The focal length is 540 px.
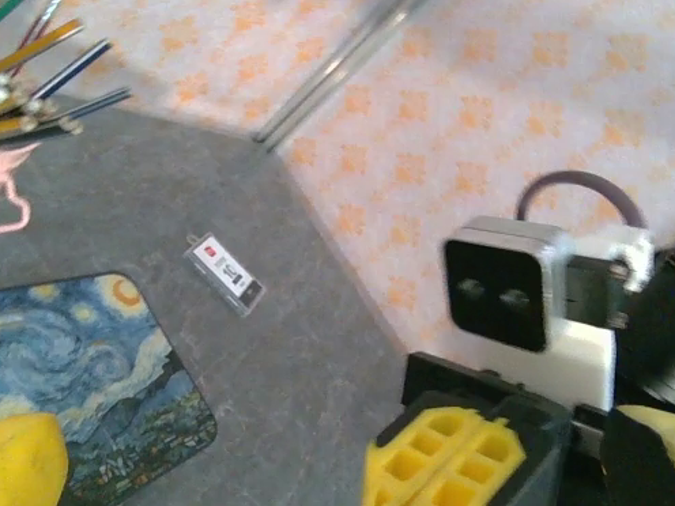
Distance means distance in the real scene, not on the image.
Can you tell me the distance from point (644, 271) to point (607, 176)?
556 millimetres

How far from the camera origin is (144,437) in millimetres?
294

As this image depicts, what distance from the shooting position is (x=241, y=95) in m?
0.786

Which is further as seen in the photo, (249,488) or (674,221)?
(674,221)

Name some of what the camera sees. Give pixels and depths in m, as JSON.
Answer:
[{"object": "blue starry tin", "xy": [36, 361], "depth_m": 0.272}]

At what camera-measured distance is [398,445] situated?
0.595 ft

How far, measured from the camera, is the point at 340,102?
0.856m

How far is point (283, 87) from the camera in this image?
0.828 meters

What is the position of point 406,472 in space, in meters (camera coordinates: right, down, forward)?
(0.022, 0.071, 0.175)

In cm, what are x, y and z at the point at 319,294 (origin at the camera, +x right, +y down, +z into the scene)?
(-2.4, 5.3, 69.8)

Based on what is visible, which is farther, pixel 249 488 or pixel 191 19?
pixel 191 19

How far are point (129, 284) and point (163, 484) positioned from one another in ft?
0.463

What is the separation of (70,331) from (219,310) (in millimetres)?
234

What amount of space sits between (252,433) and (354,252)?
435 mm

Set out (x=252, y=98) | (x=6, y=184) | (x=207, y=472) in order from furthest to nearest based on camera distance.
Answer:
(x=252, y=98) → (x=207, y=472) → (x=6, y=184)

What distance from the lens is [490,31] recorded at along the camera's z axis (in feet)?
2.438

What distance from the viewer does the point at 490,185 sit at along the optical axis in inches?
29.64

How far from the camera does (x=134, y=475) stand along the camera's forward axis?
0.276m
